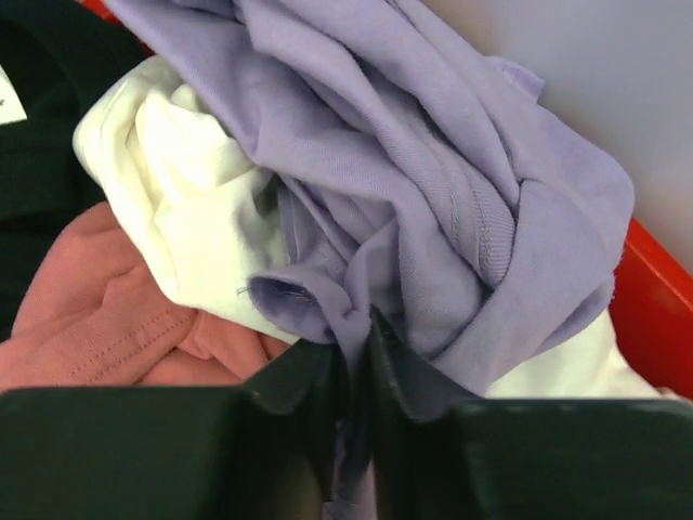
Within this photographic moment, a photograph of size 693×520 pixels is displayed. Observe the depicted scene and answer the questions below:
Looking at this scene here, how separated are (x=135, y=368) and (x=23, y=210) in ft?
0.24

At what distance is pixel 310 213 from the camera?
0.507ft

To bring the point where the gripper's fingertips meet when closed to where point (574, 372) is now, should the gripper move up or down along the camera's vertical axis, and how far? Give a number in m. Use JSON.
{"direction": "down", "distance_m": 0.031}

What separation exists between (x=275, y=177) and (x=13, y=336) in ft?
0.37

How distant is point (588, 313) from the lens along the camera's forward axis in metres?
0.15

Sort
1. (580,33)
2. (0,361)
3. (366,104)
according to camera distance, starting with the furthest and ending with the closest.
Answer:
1. (580,33)
2. (0,361)
3. (366,104)

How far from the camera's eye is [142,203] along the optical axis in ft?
0.48

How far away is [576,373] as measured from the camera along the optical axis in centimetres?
19.5

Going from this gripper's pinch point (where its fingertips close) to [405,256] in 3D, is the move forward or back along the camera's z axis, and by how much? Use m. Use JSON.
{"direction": "back", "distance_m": 0.024}

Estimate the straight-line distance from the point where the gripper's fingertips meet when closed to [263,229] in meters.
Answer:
0.05

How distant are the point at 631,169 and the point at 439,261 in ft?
0.42

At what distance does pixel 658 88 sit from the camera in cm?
16.3

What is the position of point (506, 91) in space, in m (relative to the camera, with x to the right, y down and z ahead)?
(0.055, -0.064, 0.155)

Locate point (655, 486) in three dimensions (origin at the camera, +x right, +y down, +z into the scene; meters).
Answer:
(0.021, 0.015, 0.029)

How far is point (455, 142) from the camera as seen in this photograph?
0.14 meters

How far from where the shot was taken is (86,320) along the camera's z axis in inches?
6.06

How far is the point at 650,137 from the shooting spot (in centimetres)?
17.8

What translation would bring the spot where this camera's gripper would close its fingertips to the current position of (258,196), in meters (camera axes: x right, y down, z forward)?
(-0.035, -0.044, 0.012)

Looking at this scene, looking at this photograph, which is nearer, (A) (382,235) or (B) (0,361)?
(A) (382,235)

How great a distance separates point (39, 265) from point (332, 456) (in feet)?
0.46

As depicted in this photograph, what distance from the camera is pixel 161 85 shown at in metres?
0.15

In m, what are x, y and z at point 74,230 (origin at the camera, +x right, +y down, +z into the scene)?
(-0.109, -0.014, 0.163)

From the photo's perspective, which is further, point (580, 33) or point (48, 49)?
point (580, 33)

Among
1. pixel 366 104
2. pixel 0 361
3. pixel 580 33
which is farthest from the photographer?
pixel 580 33

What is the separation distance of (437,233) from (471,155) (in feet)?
0.10

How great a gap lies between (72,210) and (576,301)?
18.9 cm
